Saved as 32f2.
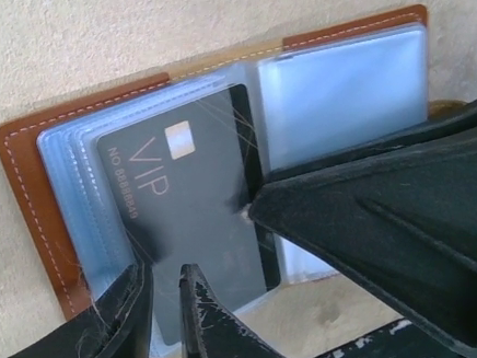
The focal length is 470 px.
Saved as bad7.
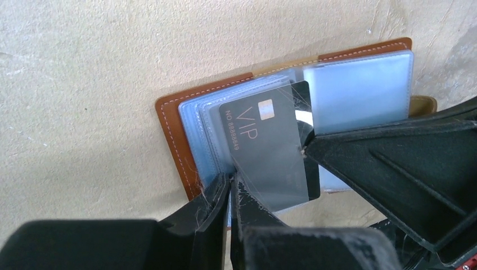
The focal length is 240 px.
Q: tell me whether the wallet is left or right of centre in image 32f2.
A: right
